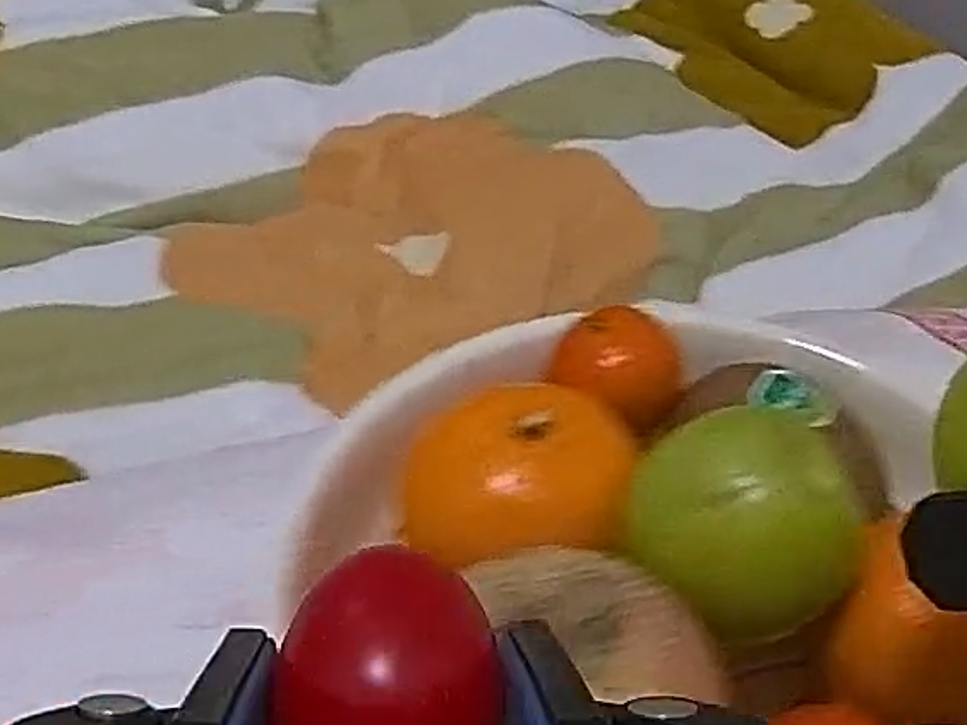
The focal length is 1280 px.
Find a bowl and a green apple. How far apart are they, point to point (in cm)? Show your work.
Bowl: at (892, 396), depth ≈ 33.8 cm
Green apple: at (739, 513), depth ≈ 25.8 cm
Offset across the image ≈ 7.1 cm
Depth offset = 33.8 − 25.8 = 8.0 cm
Straight-line distance = √(offset across the image² + depth offset²) = √(7.1² + 8.0²) = 10.7 cm
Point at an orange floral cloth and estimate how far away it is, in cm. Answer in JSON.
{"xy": [426, 235], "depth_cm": 73.9}
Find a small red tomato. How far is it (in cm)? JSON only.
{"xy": [388, 698], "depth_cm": 13.7}
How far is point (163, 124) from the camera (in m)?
0.799
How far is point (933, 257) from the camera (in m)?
0.684
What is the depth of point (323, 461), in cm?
32.1
